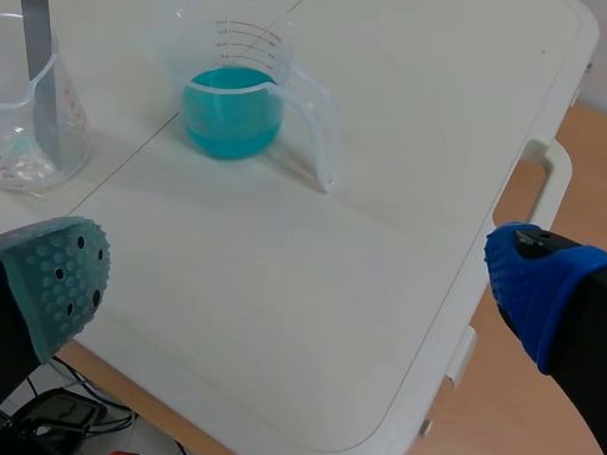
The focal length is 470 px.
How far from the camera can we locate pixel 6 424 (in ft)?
1.391

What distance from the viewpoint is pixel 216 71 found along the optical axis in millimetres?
370

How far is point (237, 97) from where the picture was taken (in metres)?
0.299

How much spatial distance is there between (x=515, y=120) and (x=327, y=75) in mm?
169

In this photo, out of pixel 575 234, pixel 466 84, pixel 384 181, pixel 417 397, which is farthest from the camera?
pixel 575 234

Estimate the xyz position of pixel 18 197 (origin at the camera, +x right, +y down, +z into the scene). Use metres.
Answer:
(-0.201, -0.021, 0.342)

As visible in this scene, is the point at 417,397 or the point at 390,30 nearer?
the point at 417,397

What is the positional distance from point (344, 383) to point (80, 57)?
0.349 meters

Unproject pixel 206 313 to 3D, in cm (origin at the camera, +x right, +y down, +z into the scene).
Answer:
(-6.2, 5.5, 30.4)

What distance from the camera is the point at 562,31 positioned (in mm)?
452

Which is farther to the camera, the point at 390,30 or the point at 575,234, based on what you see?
the point at 575,234

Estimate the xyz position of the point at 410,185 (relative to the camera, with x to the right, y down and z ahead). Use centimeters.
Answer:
(8.3, -3.3, 35.5)

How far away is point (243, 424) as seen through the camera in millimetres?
272

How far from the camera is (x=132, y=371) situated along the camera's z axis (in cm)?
28.6

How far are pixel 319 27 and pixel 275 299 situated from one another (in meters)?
0.272

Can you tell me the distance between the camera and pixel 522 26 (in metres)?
0.452

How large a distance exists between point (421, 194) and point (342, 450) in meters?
0.189

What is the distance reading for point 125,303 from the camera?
306mm

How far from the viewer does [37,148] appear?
0.308m

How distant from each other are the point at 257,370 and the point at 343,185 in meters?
0.149

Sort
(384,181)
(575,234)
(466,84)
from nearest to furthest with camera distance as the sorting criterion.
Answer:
(384,181)
(466,84)
(575,234)

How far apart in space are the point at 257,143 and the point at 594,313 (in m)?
0.297
